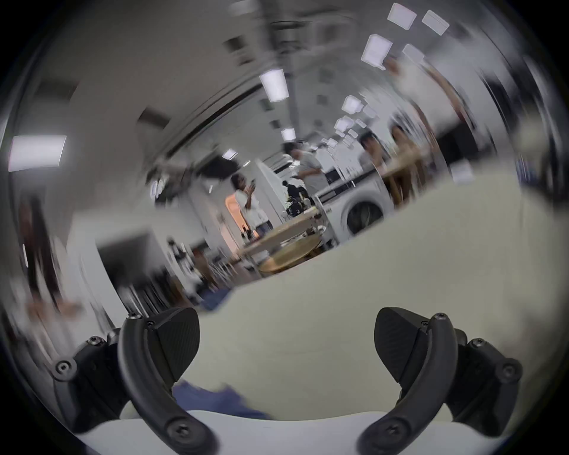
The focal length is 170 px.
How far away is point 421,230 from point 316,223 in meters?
1.087

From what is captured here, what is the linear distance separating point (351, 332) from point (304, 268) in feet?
1.743

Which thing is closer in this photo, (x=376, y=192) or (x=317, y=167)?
(x=376, y=192)

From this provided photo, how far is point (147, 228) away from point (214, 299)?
459.2 cm

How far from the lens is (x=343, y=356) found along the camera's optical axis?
0.266m

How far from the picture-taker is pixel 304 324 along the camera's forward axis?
1.400 feet

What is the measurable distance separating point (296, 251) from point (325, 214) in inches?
22.28

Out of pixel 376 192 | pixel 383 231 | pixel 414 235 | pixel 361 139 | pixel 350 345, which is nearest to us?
pixel 350 345

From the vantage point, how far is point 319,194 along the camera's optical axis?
1.338 m

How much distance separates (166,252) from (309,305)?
4990 millimetres

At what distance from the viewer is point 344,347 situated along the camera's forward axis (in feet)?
0.944

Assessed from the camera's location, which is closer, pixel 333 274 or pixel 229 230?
pixel 333 274

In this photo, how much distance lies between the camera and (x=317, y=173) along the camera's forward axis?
2.250 meters

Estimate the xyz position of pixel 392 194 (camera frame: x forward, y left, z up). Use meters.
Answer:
(1.330, -0.988, 0.309)

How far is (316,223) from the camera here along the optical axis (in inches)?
61.87

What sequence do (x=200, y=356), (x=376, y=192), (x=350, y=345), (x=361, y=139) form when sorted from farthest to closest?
(x=361, y=139) → (x=376, y=192) → (x=200, y=356) → (x=350, y=345)

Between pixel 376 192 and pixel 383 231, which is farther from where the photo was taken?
pixel 376 192

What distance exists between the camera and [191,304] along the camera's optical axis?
3.284 meters

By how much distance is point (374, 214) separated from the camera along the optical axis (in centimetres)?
133.9

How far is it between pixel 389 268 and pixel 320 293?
248mm

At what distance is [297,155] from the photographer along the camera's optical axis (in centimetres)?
225.0

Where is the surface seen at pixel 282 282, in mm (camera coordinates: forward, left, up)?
(809, 12, -270)

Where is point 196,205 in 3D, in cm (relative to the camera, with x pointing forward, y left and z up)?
(574.5, 328.7, 85.9)
